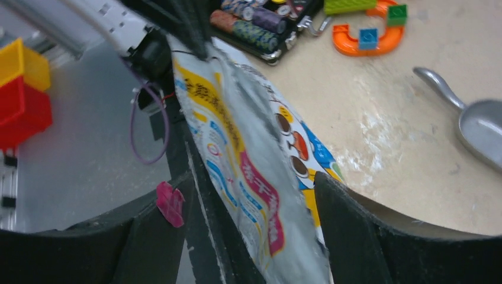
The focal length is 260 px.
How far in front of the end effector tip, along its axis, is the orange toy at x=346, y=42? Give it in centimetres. 39.6 centimetres ahead.
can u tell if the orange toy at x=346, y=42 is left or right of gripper Looks like right.
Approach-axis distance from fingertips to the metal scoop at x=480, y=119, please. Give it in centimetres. 19.9 centimetres or so.
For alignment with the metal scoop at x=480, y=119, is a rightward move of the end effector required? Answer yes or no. Yes
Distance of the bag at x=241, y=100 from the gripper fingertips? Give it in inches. The fingertips are 3.0 inches from the bag at x=241, y=100.
